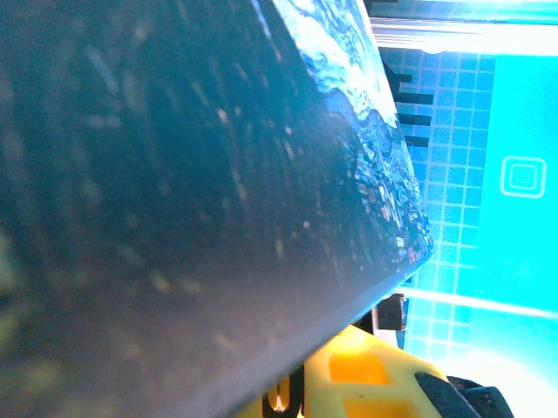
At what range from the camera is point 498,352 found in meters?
0.61

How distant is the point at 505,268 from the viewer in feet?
2.03

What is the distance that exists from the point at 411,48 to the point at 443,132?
0.592 ft

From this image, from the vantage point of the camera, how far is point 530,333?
1.984 feet

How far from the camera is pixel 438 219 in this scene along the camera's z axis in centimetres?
64.5

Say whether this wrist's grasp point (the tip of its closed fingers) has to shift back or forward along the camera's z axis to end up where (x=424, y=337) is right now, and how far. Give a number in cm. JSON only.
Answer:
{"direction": "forward", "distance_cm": 53.7}

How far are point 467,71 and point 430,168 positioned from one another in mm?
204

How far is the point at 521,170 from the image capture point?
628 millimetres

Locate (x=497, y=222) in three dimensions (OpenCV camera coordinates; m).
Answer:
(0.408, 0.026, 0.628)

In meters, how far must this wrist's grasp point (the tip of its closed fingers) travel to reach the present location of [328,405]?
0.04

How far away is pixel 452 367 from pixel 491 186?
1.126 ft

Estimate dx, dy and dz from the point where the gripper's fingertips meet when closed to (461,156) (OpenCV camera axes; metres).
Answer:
(0.350, -0.135, 0.554)

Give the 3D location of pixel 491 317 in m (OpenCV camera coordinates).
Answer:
(0.390, 0.200, 0.616)

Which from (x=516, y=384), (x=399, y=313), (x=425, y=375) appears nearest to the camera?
(x=425, y=375)

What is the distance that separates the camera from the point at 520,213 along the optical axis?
2.045ft

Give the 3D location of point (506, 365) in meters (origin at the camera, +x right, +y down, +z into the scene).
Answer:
(0.412, 0.283, 0.606)

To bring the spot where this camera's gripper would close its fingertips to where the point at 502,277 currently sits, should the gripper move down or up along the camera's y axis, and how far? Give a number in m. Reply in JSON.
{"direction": "down", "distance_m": 0.093}

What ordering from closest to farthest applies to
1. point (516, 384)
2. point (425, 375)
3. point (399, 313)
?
point (425, 375), point (399, 313), point (516, 384)

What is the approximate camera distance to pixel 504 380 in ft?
1.98

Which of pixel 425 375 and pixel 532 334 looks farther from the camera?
pixel 532 334

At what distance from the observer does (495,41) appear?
0.63 meters

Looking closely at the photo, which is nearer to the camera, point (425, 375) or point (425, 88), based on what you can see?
point (425, 375)

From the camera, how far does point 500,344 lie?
61.1 cm

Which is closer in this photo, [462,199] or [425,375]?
[425,375]

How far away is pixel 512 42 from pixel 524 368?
0.60m

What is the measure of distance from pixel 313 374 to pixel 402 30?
73.9cm

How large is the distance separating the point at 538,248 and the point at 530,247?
13 mm
